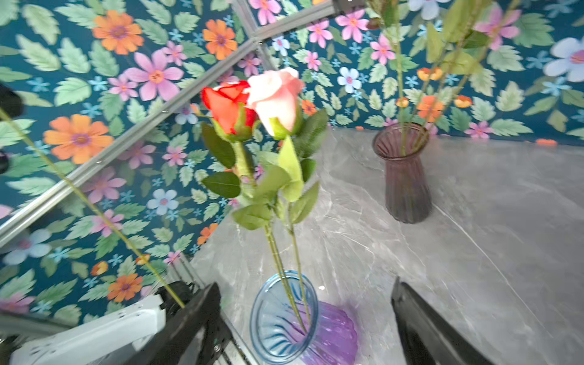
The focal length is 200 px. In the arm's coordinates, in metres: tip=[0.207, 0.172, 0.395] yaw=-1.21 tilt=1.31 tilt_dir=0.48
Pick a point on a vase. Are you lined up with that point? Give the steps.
Vase: pixel (325, 345)
Going straight down, the gripper lands: below the picture
Gap right in the picture ≈ -0.095 m
Gap up in the picture ≈ 0.036 m
Picture right, in the arm's axes = (cos(yaw), sin(yaw)) = (cos(-1.21), sin(-1.21)) = (0.353, -0.936)
Picture up, in the arm's axes = (-sin(yaw), cos(yaw)) = (0.936, 0.353)
Move = gap right · picture right + gap up · picture up = -0.095 · (0.353, -0.936) + 0.036 · (0.936, 0.353) = (0.000, 0.102) m
New position = tip + move = (0.207, 0.172) + (0.000, 0.102) = (0.207, 0.274) m
Length of the move = √(0.000² + 0.102²) = 0.102 m
Lined up (within 0.02 m)? 0.102 ≥ 0.02, so no
